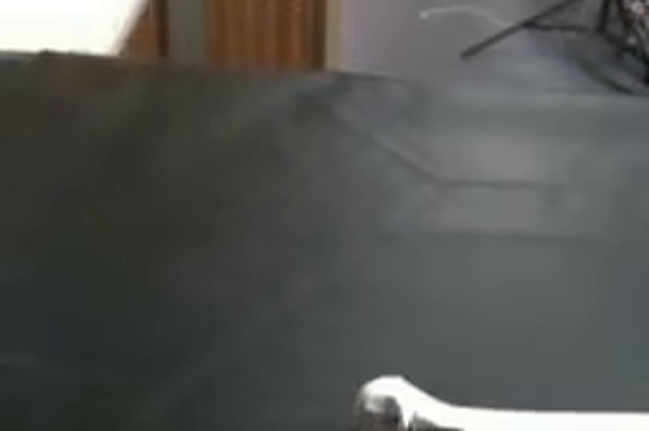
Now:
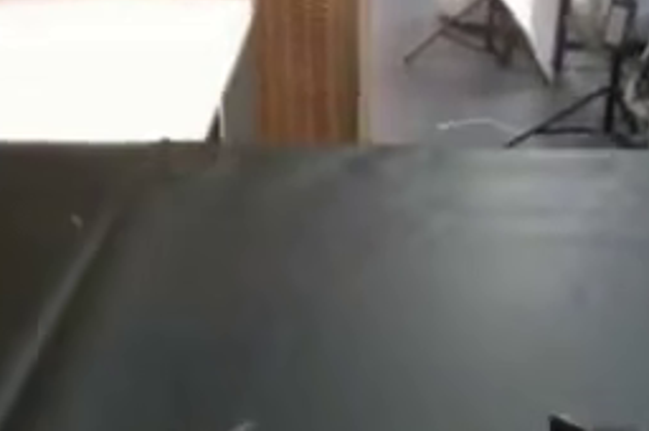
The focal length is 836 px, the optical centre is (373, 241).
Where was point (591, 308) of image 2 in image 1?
[626, 349]
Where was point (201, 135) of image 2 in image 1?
[105, 42]
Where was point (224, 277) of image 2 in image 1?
[103, 274]
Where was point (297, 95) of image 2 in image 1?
out of view
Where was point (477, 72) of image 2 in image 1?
out of view
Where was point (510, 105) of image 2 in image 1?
out of view
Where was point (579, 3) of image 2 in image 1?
out of view
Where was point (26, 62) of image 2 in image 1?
out of view
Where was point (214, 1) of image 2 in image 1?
out of view
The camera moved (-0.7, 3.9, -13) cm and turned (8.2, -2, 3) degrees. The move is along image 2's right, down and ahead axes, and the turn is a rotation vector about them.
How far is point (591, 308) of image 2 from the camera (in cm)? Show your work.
Match in image 1: (626, 349)
Lens distortion: small
Corrected for the turn = (626, 349) rotated by (-8.2, 2, -3) degrees = (675, 461)
Disparity in y = 461 - 308 = 153 px
Pixels from centre = 461 - 241 = 220 px
Depth = (focal length × move down - pixels from centre × move ahead) / disparity = (836 × 3.9 - 220 × (-13)) / 153 = (3260.4 - (-2860)) / 153 = 6120.4 / 153 = 40.0 cm
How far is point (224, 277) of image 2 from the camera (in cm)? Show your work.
Match in image 1: (103, 274)
Lens distortion: small
Corrected for the turn = (103, 274) rotated by (-8.2, 2, -3) degrees = (136, 408)
Disparity in y = 408 - 277 = 131 px
Pixels from centre = 408 - 241 = 167 px
Depth = (focal length × move down - pixels from centre × move ahead) / disparity = (836 × 3.9 - 167 × (-13)) / 131 = (3260.4 - (-2171)) / 131 = 5431.4 / 131 = 41.5 cm
